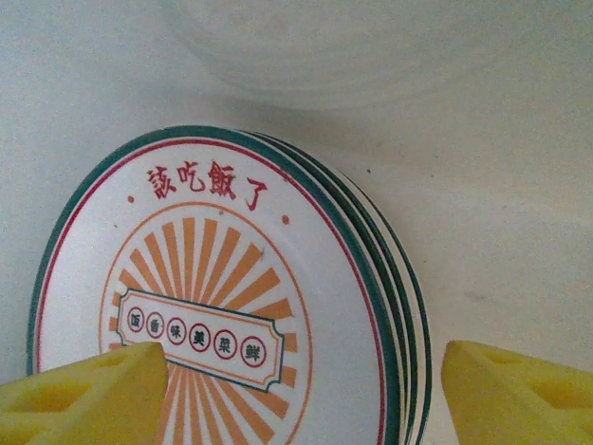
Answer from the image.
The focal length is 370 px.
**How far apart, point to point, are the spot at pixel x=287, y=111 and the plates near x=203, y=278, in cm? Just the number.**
9.0

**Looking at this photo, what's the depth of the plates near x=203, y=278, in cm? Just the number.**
14.7

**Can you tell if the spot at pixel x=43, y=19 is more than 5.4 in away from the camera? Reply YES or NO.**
YES.

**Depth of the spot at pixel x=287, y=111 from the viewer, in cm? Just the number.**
18.2

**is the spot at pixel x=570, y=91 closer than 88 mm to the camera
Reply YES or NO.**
NO.

